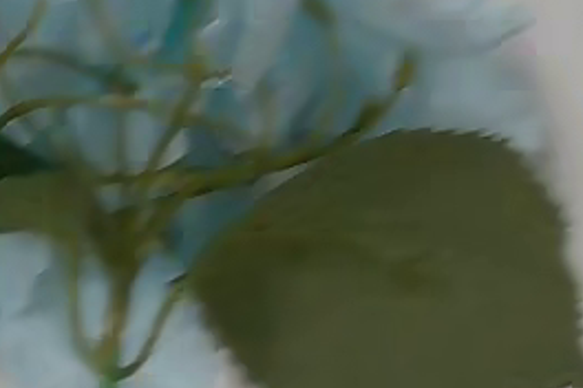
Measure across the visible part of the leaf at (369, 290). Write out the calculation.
Physical span ≈ 9.4 cm
Edges: (216, 330), (561, 242)
Span in the image = √((561 - 216)² + (330 - 242)²) = 356 px
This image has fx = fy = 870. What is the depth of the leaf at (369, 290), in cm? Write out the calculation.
Distance from the camera = focal length · physical span / span in the image = 870 · 9.4 / 356 = 23.0 cm
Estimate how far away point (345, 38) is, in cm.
22.6
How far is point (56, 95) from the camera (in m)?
0.227
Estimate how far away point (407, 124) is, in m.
0.226
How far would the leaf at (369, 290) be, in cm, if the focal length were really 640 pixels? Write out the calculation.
Distance from the camera = focal length · physical span / span in the image = 640 · 9.4 / 356 = 16.9 cm
